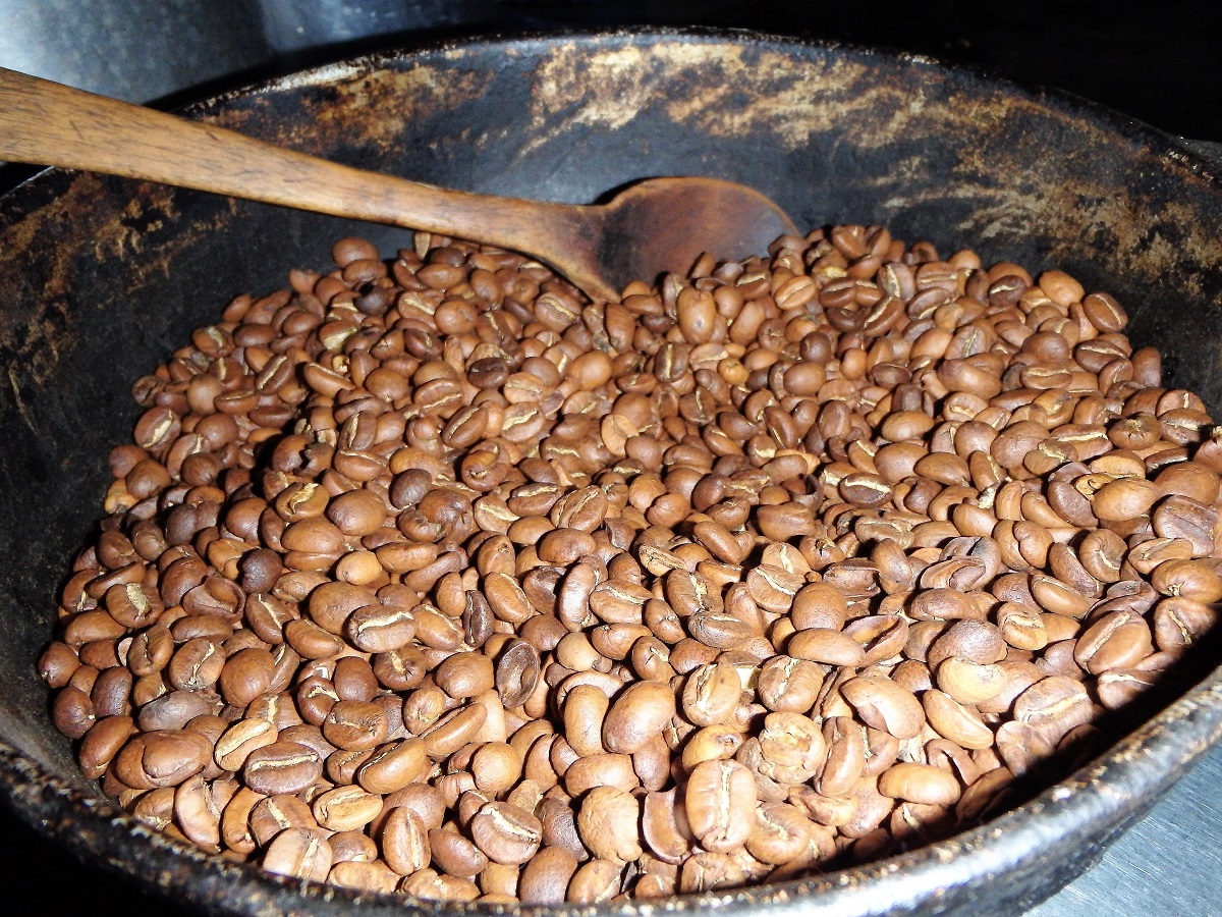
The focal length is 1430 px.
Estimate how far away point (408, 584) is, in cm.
22.1
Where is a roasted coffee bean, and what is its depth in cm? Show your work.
Position in the image: (721, 803)
Endpoints: (719, 760), (722, 850)
Size in the image = sqrt((722 - 719)**2 + (850 - 760)**2) = 90 px
True size ~ 1.1 cm
Depth = focal length * true size / size in the image = 1430 * 1.1 / 90 = 17.5 cm
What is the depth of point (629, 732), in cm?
18.7
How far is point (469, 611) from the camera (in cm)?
21.3
